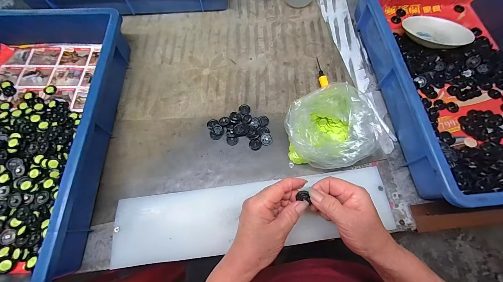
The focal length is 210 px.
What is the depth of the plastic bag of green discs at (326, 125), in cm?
33.6
